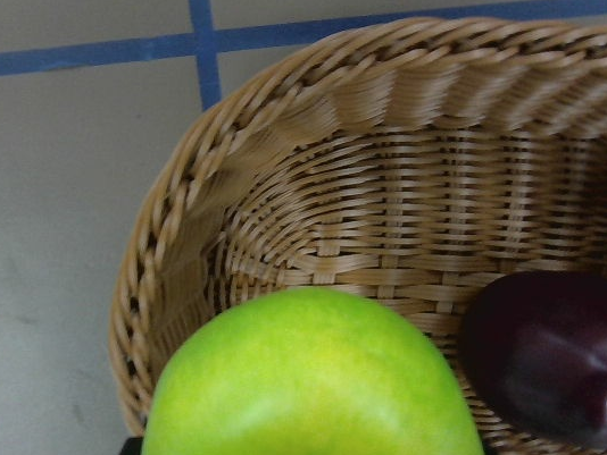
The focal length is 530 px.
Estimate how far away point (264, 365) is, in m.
0.107
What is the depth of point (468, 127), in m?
0.261
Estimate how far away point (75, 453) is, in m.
0.291
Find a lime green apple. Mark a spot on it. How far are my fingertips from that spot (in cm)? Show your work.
Where the fingertips would meet: at (299, 449), depth ≈ 16.0 cm
Lime green apple: at (309, 412), depth ≈ 10.1 cm
Forward = object depth - fingertip depth = 10.1 - 16.0 = -5.9 cm
Right of the fingertips ≈ -0.2 cm
Down from the fingertips ≈ -2.8 cm
Straight-line distance = sqrt(forward^2 + right^2 + down^2) = sqrt((-5.9)^2 + (-0.2)^2 + (-2.8)^2) = 6.5 cm
